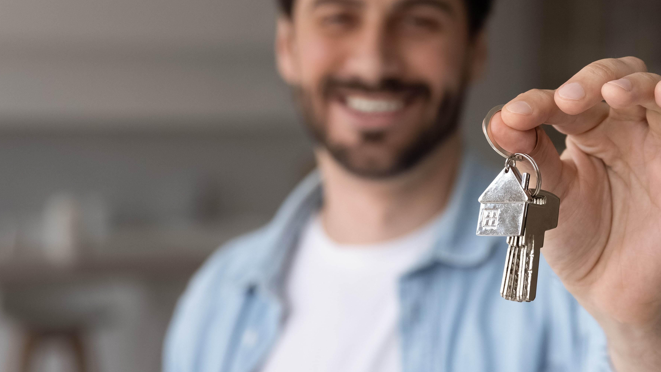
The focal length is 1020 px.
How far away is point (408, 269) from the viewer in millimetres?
1215

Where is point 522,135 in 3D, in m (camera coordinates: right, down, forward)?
(0.12, -0.03, 0.63)

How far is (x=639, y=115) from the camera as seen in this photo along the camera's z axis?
0.71m

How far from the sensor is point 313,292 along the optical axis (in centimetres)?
132

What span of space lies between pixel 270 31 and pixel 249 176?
1003mm

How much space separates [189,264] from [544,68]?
2.94 m

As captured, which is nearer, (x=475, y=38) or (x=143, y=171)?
(x=475, y=38)

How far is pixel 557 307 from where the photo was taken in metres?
1.11

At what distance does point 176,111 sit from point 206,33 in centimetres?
45

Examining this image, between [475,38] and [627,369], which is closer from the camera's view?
[627,369]

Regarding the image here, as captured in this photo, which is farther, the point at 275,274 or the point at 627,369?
the point at 275,274

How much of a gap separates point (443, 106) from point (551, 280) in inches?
10.4

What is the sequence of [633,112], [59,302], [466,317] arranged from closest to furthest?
[633,112] < [466,317] < [59,302]

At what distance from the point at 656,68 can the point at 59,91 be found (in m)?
2.95

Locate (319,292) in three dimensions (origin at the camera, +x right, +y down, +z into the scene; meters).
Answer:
(-0.01, 0.14, 1.31)

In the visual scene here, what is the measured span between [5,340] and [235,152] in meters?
1.95

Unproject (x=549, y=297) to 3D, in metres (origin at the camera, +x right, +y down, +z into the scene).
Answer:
(0.24, 0.12, 1.12)

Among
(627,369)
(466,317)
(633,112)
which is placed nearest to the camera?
(633,112)

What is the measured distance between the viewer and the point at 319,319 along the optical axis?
1.28m

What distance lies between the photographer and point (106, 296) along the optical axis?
4319mm

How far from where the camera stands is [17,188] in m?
5.41

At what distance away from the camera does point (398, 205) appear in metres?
1.29

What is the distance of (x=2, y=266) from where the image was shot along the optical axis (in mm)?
3442
